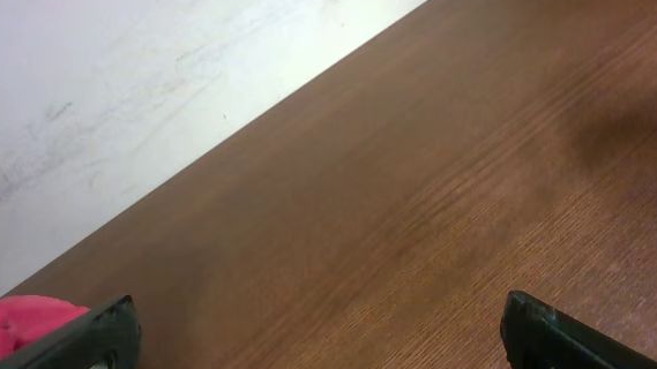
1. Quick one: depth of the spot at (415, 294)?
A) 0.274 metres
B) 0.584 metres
A
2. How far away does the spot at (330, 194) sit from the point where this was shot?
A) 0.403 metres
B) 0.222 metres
A
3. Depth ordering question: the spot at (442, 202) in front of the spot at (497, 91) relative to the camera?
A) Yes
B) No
A
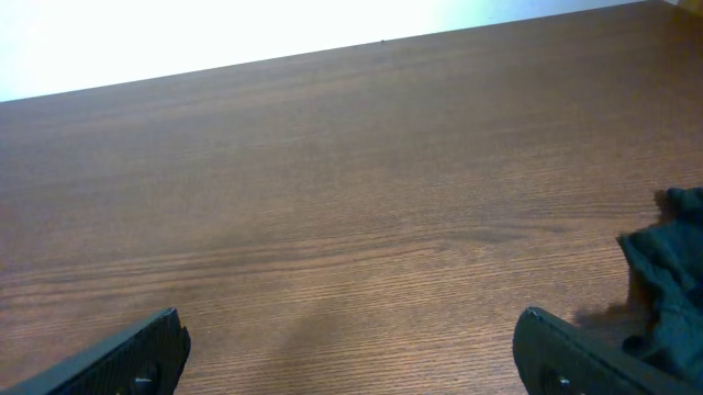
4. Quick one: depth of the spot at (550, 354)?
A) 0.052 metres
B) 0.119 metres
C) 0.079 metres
C
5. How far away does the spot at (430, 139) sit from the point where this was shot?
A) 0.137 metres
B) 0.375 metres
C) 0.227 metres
B
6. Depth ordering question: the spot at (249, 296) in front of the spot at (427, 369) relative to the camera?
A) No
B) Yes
A
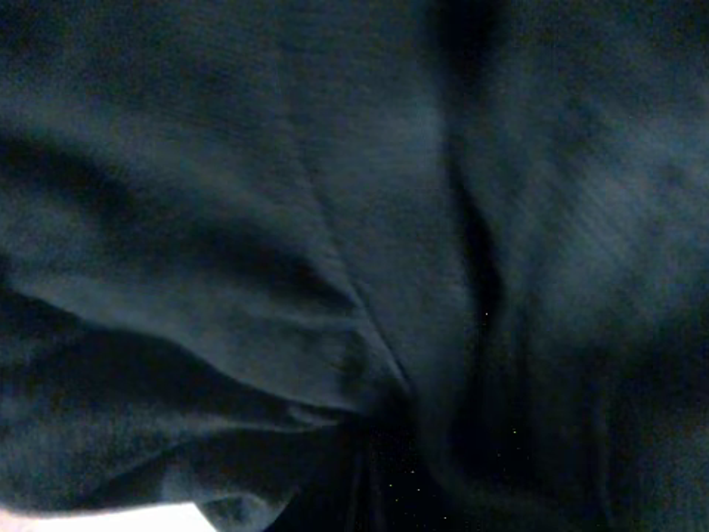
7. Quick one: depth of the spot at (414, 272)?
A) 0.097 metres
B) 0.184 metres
A
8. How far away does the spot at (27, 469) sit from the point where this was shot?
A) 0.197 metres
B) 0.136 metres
B
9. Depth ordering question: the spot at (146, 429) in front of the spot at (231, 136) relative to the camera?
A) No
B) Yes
A
